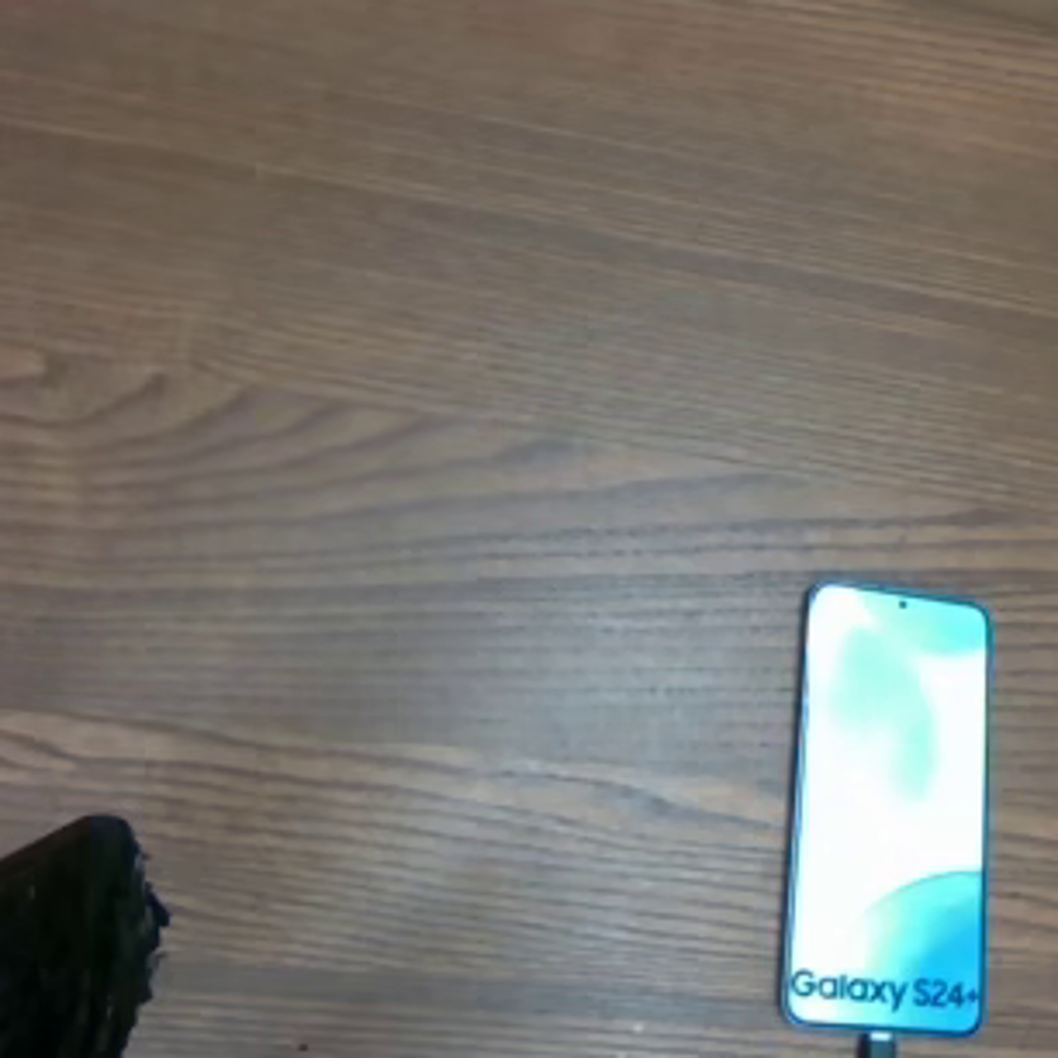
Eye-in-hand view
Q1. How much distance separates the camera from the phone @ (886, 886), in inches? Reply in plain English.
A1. The phone @ (886, 886) appears at a camera distance of 16.1 inches.

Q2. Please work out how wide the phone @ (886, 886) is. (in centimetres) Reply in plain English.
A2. For the phone @ (886, 886), the width is 7.4 centimetres.

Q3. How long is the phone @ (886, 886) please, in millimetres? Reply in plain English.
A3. The longest side of the phone @ (886, 886) is approximately 157 millimetres.

